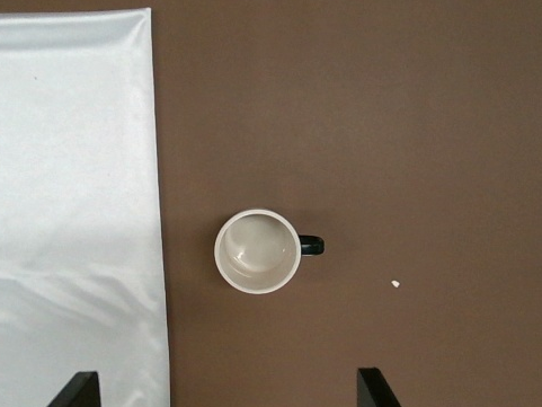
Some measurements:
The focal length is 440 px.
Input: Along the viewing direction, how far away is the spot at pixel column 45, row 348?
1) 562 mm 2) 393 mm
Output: 1) 562 mm
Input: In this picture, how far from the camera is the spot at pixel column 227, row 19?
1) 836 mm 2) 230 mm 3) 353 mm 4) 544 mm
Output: 4) 544 mm
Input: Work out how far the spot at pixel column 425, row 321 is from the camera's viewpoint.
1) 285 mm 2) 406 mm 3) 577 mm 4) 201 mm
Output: 3) 577 mm
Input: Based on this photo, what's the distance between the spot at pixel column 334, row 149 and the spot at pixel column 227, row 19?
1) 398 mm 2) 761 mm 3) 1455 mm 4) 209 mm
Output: 4) 209 mm
